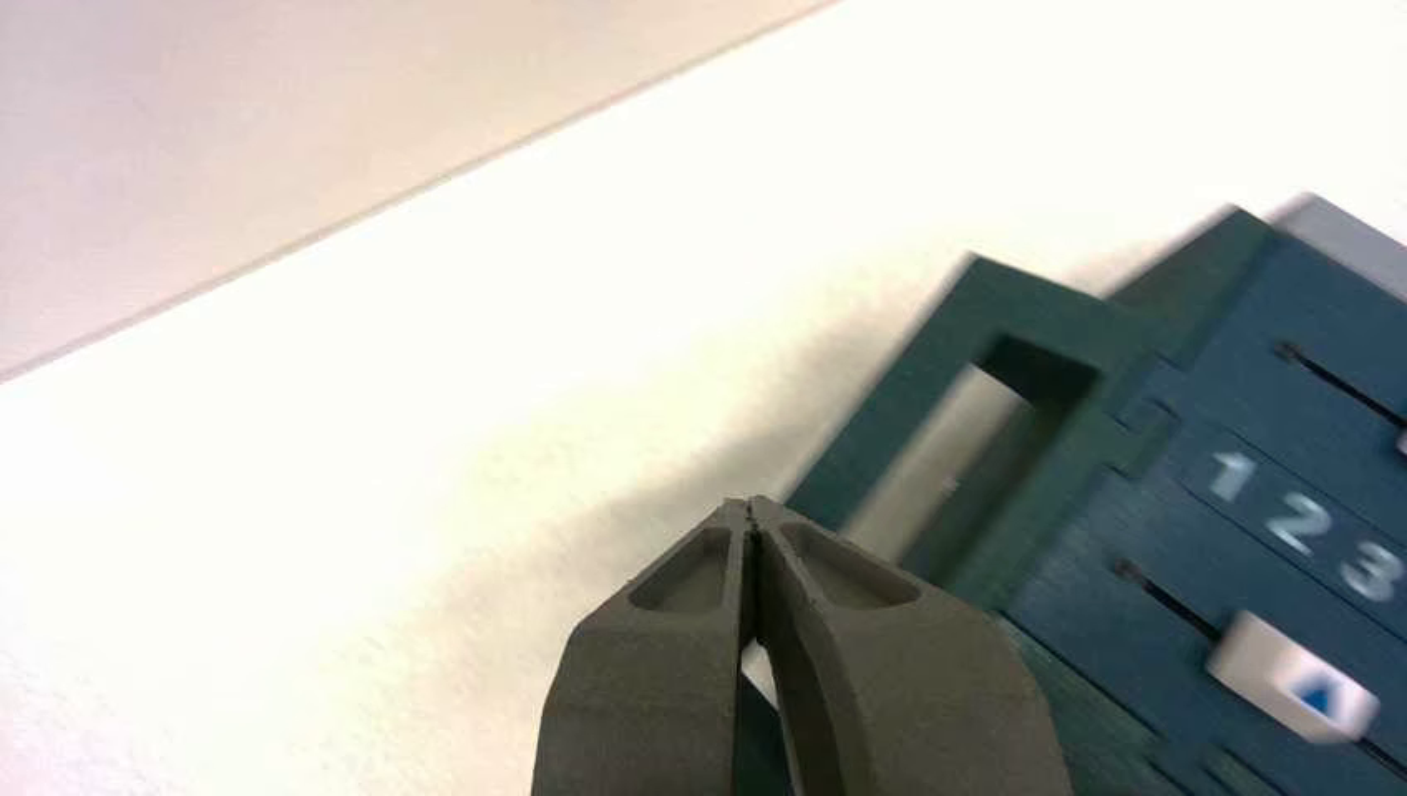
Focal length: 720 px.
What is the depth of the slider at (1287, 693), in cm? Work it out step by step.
Actual size: about 1.5 cm
Endpoints: (1272, 717), (1314, 653)
Size in the image = sqrt((1314 - 1272)^2 + (717 - 653)^2) = 77 px
Distance = focal length * actual size / size in the image = 720 * 1.5 / 77 = 14.0 cm
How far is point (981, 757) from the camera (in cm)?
6.9
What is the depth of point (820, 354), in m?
0.249
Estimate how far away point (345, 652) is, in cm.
25.1
